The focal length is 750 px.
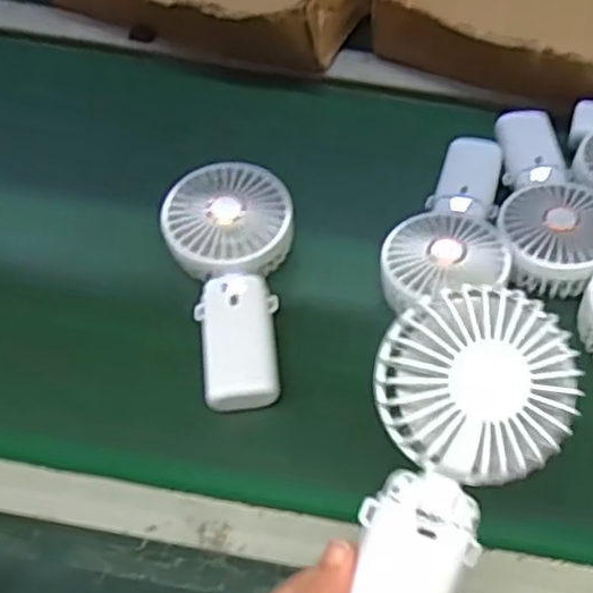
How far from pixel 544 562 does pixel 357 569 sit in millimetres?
163

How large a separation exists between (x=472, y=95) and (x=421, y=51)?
0.060 m

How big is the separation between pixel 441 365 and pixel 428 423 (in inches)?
0.98

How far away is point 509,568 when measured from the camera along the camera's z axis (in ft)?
1.334

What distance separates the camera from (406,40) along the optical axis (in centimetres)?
66.9

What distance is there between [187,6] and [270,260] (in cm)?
27.0

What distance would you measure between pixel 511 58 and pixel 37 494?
49.2 centimetres

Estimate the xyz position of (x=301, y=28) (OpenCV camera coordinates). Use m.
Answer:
(0.009, -0.223, 0.662)

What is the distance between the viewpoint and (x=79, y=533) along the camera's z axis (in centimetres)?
44.1

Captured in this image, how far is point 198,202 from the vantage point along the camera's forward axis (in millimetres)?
555

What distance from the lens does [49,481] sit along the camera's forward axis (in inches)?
18.34

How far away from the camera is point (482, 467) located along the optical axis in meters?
0.297

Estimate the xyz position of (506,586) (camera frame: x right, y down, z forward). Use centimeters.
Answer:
(12.0, 16.5, 39.9)

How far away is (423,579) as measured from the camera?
30.0cm

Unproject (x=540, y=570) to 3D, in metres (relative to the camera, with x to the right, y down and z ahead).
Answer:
(0.142, 0.160, 0.406)

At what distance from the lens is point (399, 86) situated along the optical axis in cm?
69.3

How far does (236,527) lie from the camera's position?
1.446 ft
